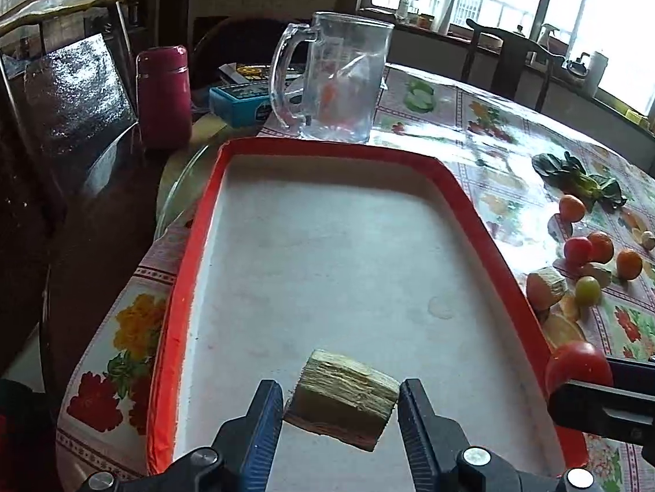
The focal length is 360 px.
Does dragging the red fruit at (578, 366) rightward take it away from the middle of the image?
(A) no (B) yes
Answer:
B
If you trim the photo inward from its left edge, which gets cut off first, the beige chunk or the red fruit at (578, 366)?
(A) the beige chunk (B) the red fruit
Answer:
A
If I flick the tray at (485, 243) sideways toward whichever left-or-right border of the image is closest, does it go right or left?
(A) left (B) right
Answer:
B
